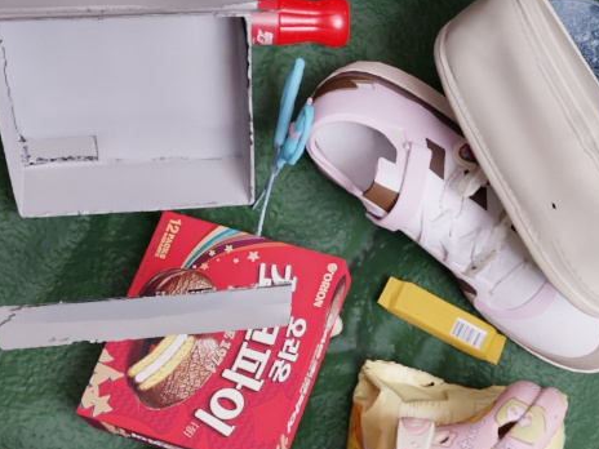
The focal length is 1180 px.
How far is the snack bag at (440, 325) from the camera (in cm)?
87.7
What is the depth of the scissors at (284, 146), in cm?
81.7
